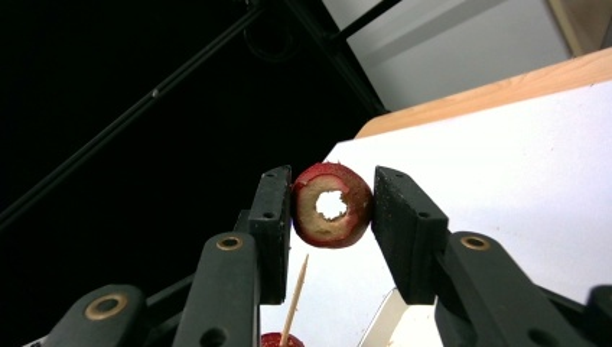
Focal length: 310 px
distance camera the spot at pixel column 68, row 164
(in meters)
1.001 m

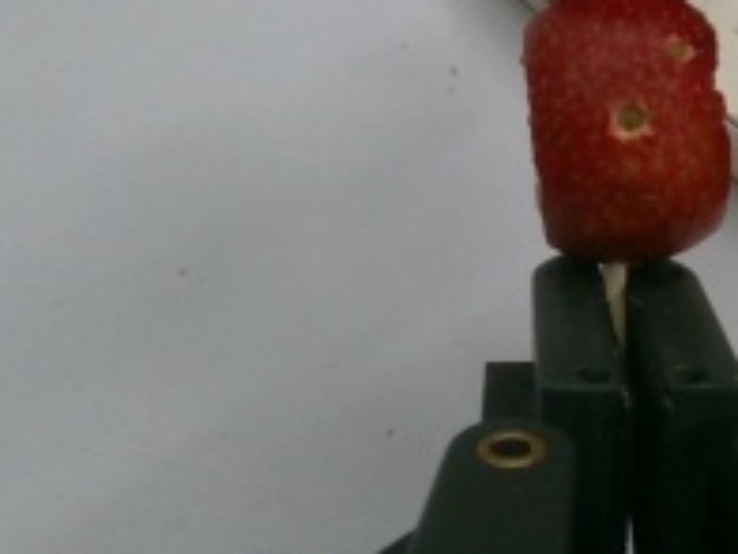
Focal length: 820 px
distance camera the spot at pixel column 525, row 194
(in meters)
0.170 m

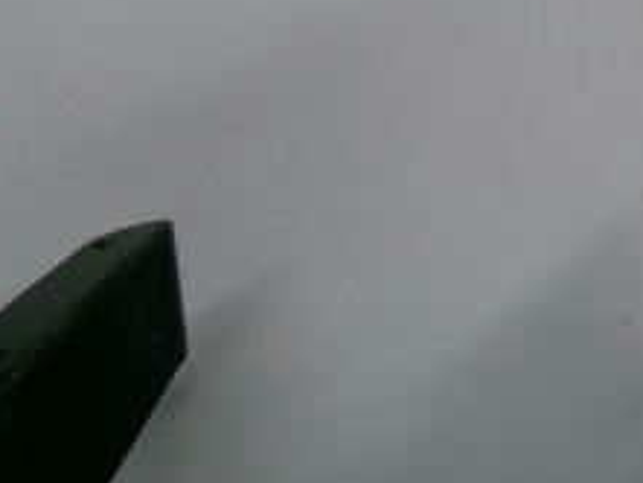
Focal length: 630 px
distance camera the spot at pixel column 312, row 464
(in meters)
0.102 m

